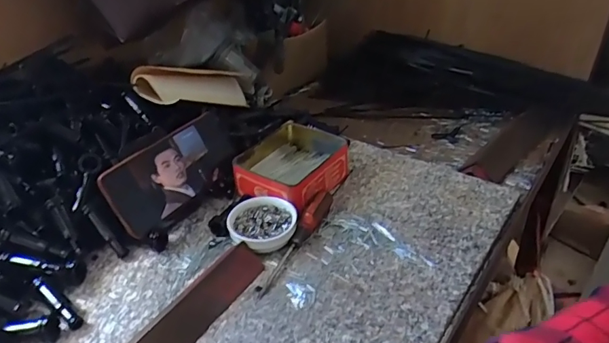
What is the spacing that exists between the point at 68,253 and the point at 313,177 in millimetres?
269

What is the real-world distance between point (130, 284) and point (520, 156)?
21.44 inches

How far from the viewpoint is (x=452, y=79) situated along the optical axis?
30.87 inches

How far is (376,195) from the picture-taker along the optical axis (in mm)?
567

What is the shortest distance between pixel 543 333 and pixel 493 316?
0.621 meters

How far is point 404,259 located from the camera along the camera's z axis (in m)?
0.470

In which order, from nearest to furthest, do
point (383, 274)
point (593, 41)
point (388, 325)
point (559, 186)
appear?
point (388, 325) < point (383, 274) < point (559, 186) < point (593, 41)

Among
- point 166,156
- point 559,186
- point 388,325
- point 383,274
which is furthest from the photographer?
point 559,186

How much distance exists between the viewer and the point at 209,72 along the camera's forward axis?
70.0 cm

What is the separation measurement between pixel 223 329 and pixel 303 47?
22.59 inches

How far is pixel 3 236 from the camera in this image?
45.2cm

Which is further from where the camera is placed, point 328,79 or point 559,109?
point 328,79

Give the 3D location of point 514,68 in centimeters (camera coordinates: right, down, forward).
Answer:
(35.3, -17.2, 77.0)

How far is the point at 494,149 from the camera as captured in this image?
651 millimetres

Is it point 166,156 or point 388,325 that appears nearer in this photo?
point 388,325

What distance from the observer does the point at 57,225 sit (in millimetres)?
469

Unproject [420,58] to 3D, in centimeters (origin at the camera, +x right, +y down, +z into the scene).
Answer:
(20.9, -20.3, 82.6)

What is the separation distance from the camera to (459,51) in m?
0.812

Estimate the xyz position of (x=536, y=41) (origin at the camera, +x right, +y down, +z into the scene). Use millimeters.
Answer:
(523, -294, 1035)

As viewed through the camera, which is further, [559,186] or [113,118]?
[559,186]

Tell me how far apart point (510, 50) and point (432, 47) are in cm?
29.3

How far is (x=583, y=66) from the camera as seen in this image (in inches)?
46.58

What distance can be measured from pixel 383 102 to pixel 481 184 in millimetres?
284
